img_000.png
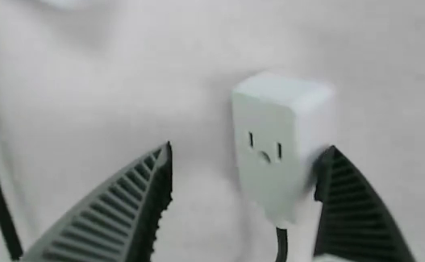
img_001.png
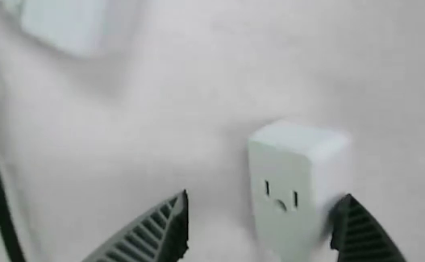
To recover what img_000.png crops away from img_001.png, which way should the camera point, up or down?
up
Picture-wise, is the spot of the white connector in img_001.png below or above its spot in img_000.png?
below
